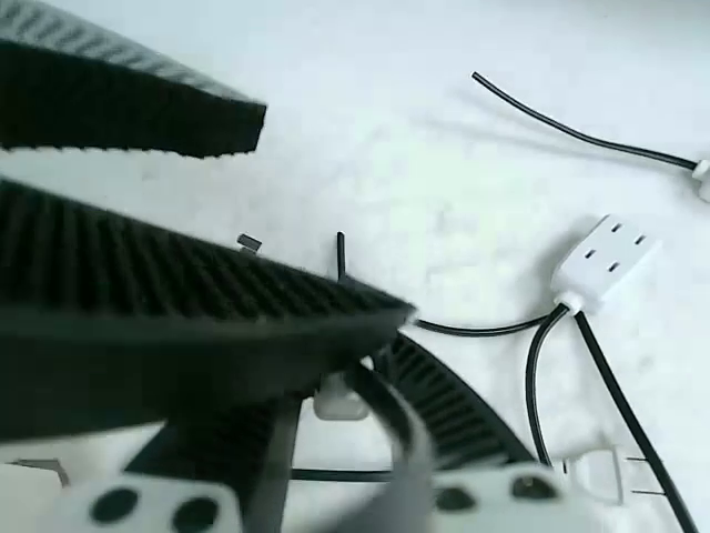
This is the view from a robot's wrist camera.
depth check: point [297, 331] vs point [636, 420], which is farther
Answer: point [636, 420]
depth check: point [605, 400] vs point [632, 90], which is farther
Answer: point [632, 90]
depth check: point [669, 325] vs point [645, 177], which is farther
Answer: point [645, 177]
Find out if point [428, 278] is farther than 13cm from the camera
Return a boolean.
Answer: true
